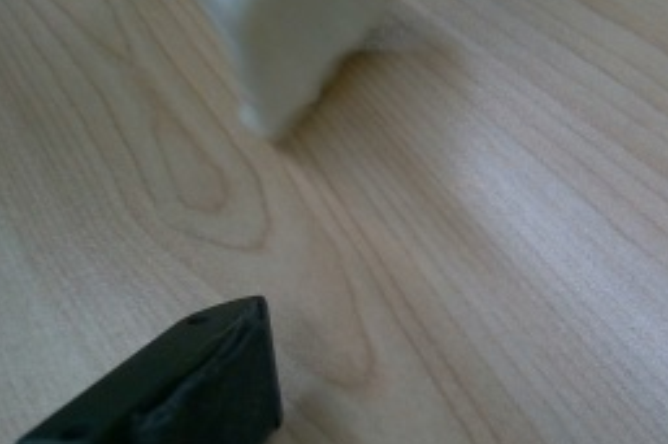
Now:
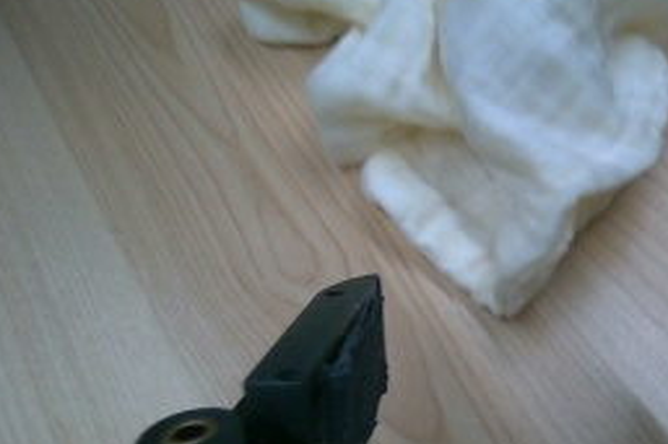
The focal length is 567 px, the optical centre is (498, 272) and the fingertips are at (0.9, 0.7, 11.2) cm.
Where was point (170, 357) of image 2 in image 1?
[42, 301]
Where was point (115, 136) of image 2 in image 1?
out of view
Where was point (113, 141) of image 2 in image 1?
out of view
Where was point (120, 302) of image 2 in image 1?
out of view
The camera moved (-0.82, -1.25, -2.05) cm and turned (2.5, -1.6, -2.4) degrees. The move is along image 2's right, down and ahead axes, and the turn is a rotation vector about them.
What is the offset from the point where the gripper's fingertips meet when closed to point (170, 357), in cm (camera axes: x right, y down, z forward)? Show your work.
Match in image 1: (42, 301)
Lens distortion: small
With the camera's turn undone = (42, 301) rotated by (-2.5, 1.6, 2.4) degrees = (65, 307)
Parallax in x = 65 − 170 = -105 px
Pixels from centre = 65 − 498 = -433 px
Depth = (focal length × move right − pixels from centre × move ahead) / parallax = (567 × (-0.82) − (-433) × (-2.05)) / (-105) = (-464.94 − 887.65) / (-105) = -1352.59 / (-105) = 12.9 cm
Right of the camera = (x − centre x) × depth / focal length = (170 − 498) × 12.9 / 567 = -7.5 cm
Down from the camera = (y − centre y) × depth / focal length = (357 − 272) × 12.9 / 567 = 1.9 cm
Offset = (right, down, depth) − fingertips = (-7.5, 1.9, 12.9) − (0.9, 0.7, 11.2) = (-8.4, 1.2, 1.7) cm
Between the fingers? no
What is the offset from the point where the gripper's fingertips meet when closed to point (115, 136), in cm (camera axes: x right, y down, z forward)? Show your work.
Match in image 1: out of view, so can't triangulate
Estimated depth ≈ 16.1 cm
Right of the camera = (x − centre x) × depth / focal length = (115 − 498) × 16.1 / 567 = -10.9 cm
Down from the camera = (y − centre y) × depth / focal length = (136 − 272) × 16.1 / 567 = -3.9 cm
Offset = (right, down, depth) − fingertips = (-10.9, -3.9, 16.1) − (0.9, 0.7, 11.2) = (-11.8, -4.6, 4.9) cm
Between the fingers? no
